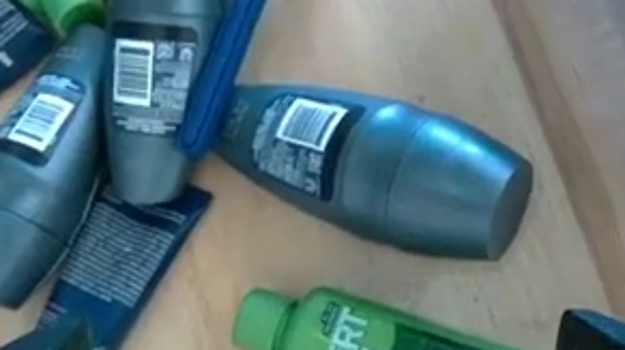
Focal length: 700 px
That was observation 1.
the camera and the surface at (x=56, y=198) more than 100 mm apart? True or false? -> true
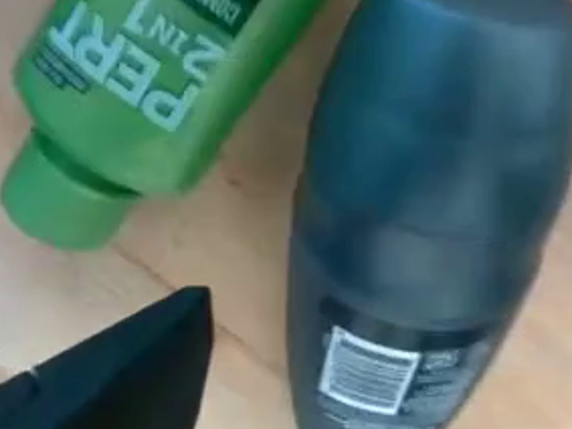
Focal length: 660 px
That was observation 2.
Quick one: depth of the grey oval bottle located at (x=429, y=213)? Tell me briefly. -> Looks like 103 mm.
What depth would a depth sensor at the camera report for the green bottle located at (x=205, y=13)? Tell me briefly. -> Looks like 102 mm.
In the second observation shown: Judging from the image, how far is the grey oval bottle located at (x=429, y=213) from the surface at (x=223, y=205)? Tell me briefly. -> It comes to 55 mm.
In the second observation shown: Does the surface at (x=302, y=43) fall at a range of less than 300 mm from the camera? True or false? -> true
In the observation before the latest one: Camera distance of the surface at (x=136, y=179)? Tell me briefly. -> The camera is 252 mm from the surface at (x=136, y=179).
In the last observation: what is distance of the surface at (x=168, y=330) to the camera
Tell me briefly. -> Roughly 90 mm.
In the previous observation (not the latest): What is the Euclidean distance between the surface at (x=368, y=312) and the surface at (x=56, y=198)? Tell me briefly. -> 120 mm or so.
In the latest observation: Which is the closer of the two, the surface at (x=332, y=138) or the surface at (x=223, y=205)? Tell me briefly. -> Closer: the surface at (x=332, y=138)
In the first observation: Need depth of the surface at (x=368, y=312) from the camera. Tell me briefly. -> The depth is 219 mm.
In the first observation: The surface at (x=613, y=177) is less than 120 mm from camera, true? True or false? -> false
